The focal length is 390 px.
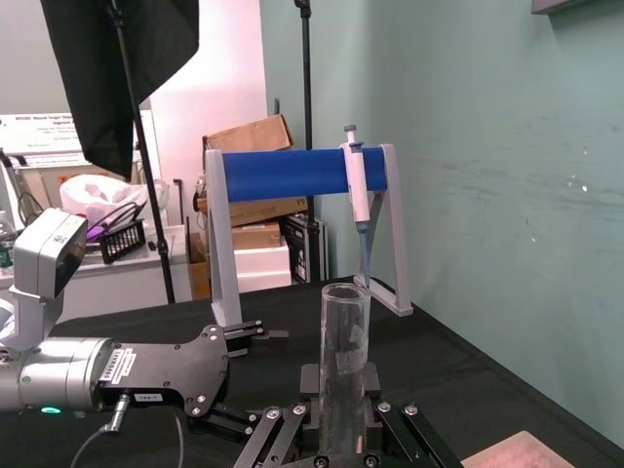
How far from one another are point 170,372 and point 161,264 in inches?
36.16

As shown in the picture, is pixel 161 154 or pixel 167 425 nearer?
pixel 167 425

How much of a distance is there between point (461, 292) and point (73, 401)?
88.8 centimetres

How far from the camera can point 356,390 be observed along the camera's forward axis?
146 millimetres

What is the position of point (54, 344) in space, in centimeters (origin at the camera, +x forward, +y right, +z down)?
(30.0, -20.6, 8.2)

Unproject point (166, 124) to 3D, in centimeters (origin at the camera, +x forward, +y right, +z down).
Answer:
(243.8, -95.4, -74.0)

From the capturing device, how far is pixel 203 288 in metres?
2.18

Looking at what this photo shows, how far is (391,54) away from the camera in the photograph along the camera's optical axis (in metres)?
1.13

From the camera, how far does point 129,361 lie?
31.3 centimetres

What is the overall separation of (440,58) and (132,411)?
0.96m

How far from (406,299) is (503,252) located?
328 mm

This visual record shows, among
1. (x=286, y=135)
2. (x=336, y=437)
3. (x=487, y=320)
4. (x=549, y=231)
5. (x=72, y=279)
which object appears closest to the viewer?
(x=336, y=437)

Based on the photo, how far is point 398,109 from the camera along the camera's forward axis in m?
1.14

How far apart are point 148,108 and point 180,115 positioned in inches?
7.57

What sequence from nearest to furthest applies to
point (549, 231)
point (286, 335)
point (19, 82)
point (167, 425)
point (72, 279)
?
point (286, 335) < point (167, 425) < point (549, 231) < point (72, 279) < point (19, 82)

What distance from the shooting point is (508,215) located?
0.81 meters

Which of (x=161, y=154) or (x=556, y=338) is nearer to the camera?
(x=556, y=338)

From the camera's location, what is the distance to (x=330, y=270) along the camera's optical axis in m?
1.84

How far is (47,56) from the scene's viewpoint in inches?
88.80

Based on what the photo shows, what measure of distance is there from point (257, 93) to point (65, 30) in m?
1.76

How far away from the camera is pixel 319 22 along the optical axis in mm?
1585

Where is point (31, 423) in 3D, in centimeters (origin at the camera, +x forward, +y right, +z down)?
(43.3, -32.3, 20.9)

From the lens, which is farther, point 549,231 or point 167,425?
point 549,231
